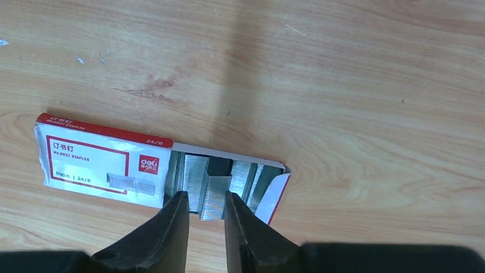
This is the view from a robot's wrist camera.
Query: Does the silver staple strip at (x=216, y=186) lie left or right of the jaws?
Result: Right.
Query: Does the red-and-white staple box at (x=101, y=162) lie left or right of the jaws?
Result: Left.
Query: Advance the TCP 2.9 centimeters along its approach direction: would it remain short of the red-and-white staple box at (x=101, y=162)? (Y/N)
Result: N.
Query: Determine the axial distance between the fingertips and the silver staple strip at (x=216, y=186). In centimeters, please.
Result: 0.9 centimeters.
